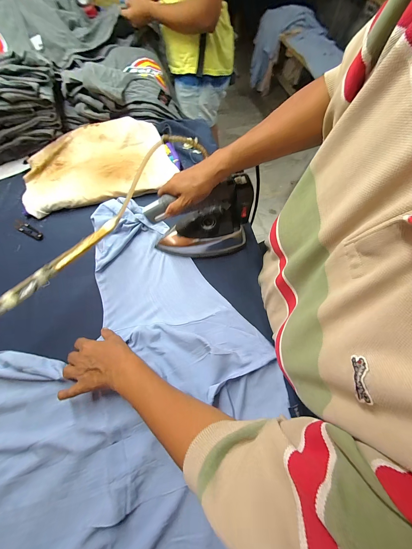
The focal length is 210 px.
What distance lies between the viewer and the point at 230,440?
0.19m

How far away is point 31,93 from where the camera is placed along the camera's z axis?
50.0 centimetres

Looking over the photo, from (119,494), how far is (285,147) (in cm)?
53.4

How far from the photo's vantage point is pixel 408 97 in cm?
13.6

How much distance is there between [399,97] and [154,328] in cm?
40.0

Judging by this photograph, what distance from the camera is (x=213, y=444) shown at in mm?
195

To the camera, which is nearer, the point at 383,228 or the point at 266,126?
the point at 383,228

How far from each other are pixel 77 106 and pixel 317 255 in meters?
0.73

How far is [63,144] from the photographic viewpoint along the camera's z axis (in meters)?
0.58

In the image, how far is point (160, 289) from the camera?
16.92 inches

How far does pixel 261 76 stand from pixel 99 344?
8.747 ft

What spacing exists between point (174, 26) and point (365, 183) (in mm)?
976

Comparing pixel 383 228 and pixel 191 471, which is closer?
pixel 383 228

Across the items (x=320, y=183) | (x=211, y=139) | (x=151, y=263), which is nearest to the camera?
(x=320, y=183)

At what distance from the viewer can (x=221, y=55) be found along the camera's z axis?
0.77m

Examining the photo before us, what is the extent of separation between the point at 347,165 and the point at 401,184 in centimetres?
5.3

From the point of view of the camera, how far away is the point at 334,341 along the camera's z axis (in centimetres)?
18.3

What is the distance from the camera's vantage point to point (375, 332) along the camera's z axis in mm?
150

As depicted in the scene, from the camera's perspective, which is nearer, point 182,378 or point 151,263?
point 182,378

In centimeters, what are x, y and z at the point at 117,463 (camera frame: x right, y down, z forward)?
(-12.7, 27.1, 30.0)

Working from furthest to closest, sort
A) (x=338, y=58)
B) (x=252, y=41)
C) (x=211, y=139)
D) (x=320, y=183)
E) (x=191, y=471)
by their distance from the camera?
(x=252, y=41) > (x=338, y=58) > (x=211, y=139) > (x=320, y=183) > (x=191, y=471)

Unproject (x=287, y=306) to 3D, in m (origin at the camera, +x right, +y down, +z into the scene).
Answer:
(0.114, 0.045, 0.295)

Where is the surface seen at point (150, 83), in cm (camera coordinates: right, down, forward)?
(-17.0, -57.8, 63.5)
